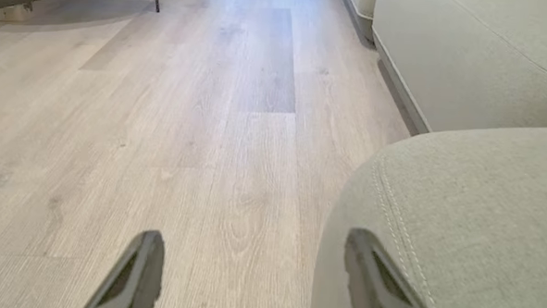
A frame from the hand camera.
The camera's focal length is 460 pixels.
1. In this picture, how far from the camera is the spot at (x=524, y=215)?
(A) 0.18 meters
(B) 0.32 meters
B
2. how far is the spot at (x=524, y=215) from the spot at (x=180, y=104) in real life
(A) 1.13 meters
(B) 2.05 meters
A
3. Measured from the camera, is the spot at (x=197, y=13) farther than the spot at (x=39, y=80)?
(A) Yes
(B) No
A
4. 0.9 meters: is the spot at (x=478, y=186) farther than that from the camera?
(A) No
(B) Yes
A
